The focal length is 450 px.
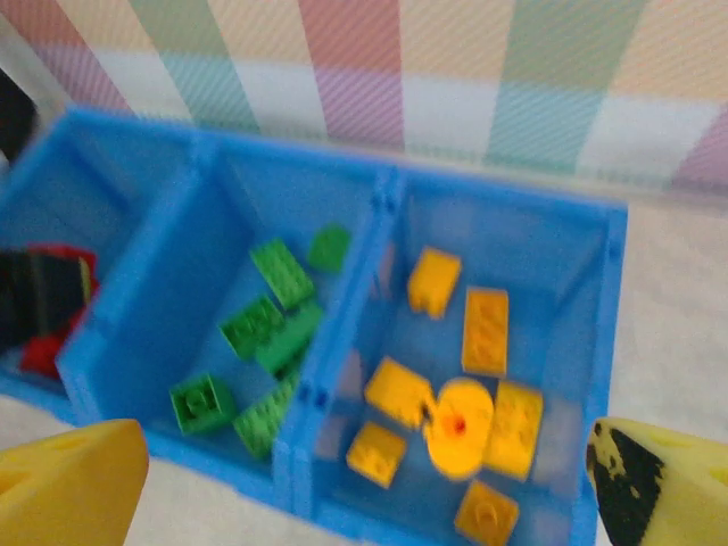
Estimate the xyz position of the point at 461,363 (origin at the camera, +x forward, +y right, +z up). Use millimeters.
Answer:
(357, 82, -71)

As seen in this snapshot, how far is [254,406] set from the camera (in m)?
0.342

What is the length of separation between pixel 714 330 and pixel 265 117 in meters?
0.476

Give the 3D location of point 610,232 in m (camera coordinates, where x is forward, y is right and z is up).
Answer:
(0.282, 0.160, 0.027)

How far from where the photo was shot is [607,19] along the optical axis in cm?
32.0

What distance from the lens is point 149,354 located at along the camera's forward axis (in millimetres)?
325

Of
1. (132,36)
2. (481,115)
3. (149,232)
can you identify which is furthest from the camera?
(132,36)

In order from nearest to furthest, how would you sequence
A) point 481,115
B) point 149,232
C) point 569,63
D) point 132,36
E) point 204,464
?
point 204,464 → point 149,232 → point 569,63 → point 481,115 → point 132,36

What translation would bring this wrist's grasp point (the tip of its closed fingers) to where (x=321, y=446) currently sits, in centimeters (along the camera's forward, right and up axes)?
(16.2, -2.3, -6.3)

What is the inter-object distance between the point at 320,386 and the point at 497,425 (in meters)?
0.138

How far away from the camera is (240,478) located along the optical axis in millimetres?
289

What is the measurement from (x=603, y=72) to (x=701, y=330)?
0.220 metres

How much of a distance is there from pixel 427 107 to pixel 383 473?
330 mm

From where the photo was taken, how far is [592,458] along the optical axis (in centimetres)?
9.2

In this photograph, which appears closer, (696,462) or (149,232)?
(696,462)

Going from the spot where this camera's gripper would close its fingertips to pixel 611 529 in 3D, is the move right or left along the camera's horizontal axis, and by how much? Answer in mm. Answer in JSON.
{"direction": "right", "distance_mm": 48}

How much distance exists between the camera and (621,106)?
37.7cm

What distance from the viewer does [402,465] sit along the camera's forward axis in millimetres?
329

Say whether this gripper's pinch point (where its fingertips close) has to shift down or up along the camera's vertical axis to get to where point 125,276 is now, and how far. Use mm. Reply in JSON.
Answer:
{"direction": "up", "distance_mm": 33}

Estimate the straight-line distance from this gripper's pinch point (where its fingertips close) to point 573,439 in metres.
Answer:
0.201

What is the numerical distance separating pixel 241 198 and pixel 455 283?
0.201m

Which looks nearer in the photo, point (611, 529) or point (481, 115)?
point (611, 529)

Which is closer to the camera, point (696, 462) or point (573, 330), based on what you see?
point (696, 462)

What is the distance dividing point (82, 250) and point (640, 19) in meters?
0.506

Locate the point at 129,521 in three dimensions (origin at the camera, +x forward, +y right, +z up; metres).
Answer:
(0.089, -0.046, -0.049)

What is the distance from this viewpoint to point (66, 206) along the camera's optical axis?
40.5 centimetres

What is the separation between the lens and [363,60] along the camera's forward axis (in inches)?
16.05
